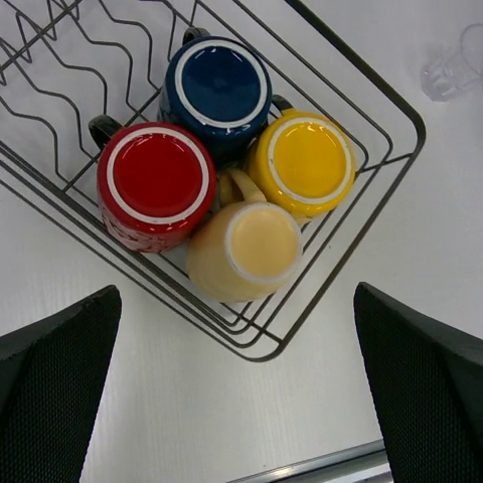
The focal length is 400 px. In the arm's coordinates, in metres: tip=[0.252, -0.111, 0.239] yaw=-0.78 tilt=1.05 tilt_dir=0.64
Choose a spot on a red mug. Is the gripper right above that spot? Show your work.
Red mug: at (157, 181)
Where the gripper would land: (175, 299)
Error right in the picture ≈ -0.024 m
Error up in the picture ≈ 0.079 m
Picture right, in the arm's axes = (cos(yaw), sin(yaw)) = (cos(-0.78), sin(-0.78)) = (0.711, -0.703)
Picture up, in the arm's axes = (-sin(yaw), cos(yaw)) = (0.703, 0.711)
Move = error right × picture right + error up × picture up = -0.024 × (0.711, -0.703) + 0.079 × (0.703, 0.711) = (0.038, 0.073) m
Goal = tip + move = (0.252, -0.111) + (0.038, 0.073) = (0.290, -0.038) m
Length of the move = √(0.038² + 0.073²) = 0.082 m
Lined up (within 0.02 m)? 0.082 ≥ 0.02, so no
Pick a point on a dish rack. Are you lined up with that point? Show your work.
Dish rack: at (14, 77)
Where the gripper would land: (175, 299)
Error right in the picture ≈ -0.152 m
Error up in the picture ≈ 0.199 m
Picture right, in the arm's axes = (cos(yaw), sin(yaw)) = (cos(-0.78), sin(-0.78)) = (0.711, -0.703)
Picture up, in the arm's axes = (-sin(yaw), cos(yaw)) = (0.703, 0.711)
Move = error right × picture right + error up × picture up = -0.152 × (0.711, -0.703) + 0.199 × (0.703, 0.711) = (0.032, 0.248) m
Goal = tip + move = (0.252, -0.111) + (0.032, 0.248) = (0.284, 0.137) m
Length of the move = √(0.032² + 0.248²) = 0.250 m
Lined up (within 0.02 m)? 0.250 ≥ 0.02, so no
